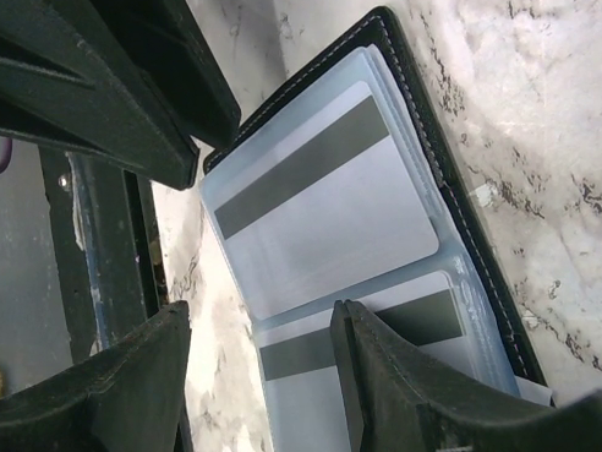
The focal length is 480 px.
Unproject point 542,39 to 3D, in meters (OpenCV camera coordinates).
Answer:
(0.058, -0.045, 0.119)

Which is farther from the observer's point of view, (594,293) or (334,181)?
(334,181)

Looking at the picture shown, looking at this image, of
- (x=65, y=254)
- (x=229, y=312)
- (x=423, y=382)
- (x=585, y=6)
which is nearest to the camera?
(x=423, y=382)

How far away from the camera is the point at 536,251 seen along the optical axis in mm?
123

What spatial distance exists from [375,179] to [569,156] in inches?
1.96

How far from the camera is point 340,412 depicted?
15.7cm

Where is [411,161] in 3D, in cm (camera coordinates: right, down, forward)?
(3.1, -1.8, 13.6)

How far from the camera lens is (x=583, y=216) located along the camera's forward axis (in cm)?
11.5

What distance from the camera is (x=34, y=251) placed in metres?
0.396

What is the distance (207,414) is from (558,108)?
20.3 centimetres

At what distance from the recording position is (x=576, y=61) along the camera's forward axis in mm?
114

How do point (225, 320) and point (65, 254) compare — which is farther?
point (65, 254)

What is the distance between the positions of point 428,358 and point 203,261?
151 mm

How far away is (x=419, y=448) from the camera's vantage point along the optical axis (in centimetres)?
6.4

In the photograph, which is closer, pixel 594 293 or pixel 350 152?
pixel 594 293

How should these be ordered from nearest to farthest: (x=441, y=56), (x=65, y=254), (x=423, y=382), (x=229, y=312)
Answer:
(x=423, y=382)
(x=441, y=56)
(x=229, y=312)
(x=65, y=254)

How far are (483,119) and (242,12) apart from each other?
111 millimetres

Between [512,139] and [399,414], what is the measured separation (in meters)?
0.082

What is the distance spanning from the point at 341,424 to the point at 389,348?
0.228ft

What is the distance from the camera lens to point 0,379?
514 millimetres

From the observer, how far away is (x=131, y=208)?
0.277 meters

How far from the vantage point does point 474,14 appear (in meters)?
0.130

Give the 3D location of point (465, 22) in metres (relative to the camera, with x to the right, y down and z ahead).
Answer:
(0.044, -0.054, 0.132)
